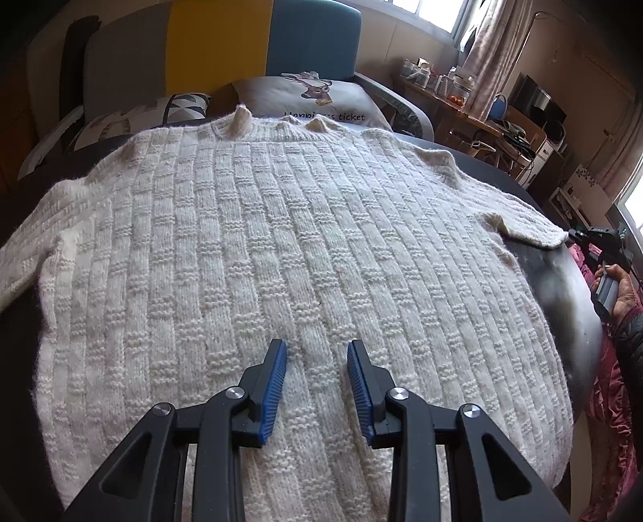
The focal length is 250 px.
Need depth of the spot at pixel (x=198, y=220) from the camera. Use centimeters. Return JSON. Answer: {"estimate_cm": 15.9}
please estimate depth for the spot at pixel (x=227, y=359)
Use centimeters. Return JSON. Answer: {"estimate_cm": 11.2}
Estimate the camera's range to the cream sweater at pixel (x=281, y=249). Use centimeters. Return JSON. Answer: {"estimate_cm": 16.0}
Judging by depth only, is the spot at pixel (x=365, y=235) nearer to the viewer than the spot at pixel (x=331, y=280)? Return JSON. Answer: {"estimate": false}
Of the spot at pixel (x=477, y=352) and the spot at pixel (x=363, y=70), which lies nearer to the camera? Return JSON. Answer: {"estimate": "spot at pixel (x=477, y=352)"}
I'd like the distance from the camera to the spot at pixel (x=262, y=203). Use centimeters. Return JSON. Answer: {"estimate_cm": 18.0}
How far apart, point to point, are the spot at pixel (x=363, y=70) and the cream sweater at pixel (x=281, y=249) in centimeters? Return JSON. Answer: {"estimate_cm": 135.2}
